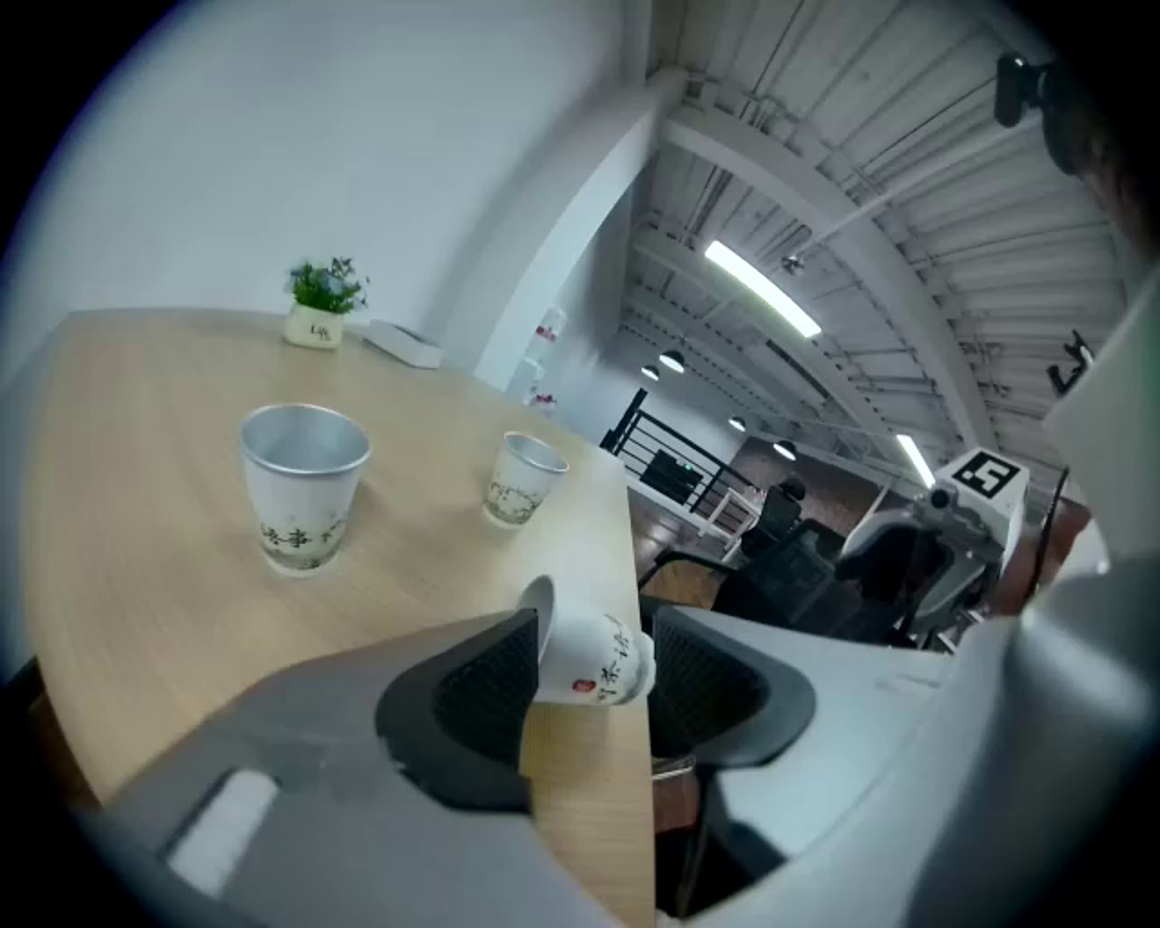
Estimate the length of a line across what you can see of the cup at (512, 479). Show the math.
Actual size ≈ 5.9 cm
Endpoints: (493, 473), (548, 492)
Size in the image = √((548 - 493)² + (492 - 473)²) = 58 px
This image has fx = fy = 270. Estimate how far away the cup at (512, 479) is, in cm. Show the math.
Distance from the camera = focal length × actual size / size in the image = 270 × 5.9 / 58 = 27.5 cm
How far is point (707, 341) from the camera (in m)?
4.135
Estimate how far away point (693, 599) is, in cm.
186.7
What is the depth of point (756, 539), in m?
2.179
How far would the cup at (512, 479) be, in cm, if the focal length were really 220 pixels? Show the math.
Distance from the camera = focal length × actual size / size in the image = 220 × 5.9 / 58 = 22.4 cm
